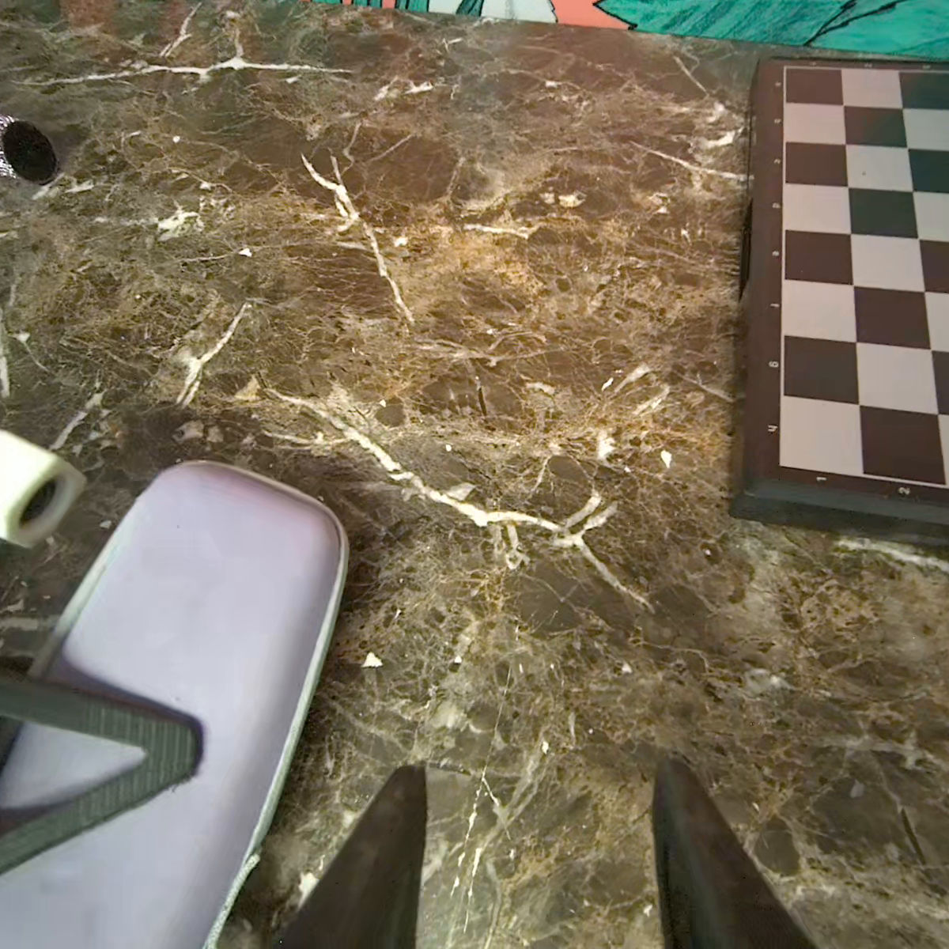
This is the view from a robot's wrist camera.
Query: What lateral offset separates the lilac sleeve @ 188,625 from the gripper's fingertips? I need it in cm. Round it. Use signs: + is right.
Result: -12
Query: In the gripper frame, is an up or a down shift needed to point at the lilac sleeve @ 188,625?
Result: down
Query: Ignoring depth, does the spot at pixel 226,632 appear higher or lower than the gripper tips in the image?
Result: higher
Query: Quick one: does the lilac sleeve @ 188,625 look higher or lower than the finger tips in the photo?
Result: higher
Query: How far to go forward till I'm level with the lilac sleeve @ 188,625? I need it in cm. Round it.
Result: 8
